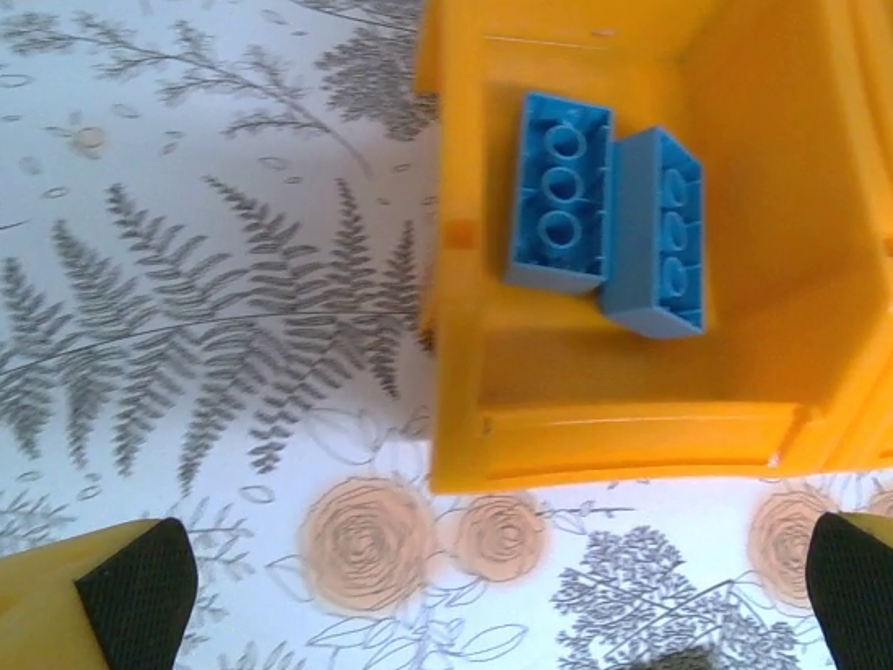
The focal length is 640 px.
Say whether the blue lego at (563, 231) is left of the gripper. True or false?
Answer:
false
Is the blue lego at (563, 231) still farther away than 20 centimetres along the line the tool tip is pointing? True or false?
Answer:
false
